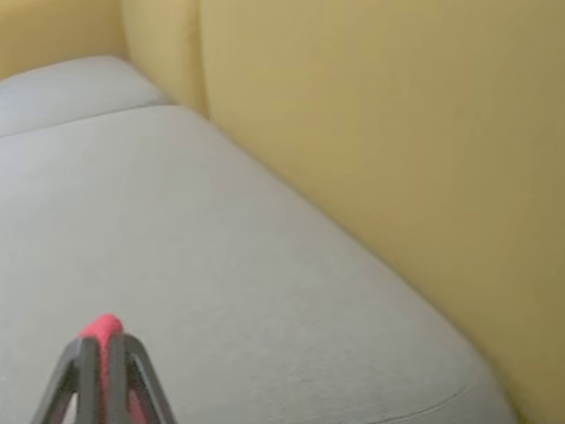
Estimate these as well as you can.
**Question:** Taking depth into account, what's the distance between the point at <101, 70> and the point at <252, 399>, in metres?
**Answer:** 1.68 m.

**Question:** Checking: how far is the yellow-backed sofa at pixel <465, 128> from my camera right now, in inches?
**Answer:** 21 in.

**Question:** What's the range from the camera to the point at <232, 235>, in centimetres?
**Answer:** 64 cm.

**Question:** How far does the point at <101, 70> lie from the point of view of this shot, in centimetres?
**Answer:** 189 cm.

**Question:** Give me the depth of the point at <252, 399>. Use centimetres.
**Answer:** 42 cm.

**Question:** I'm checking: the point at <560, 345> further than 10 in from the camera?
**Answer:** Yep.

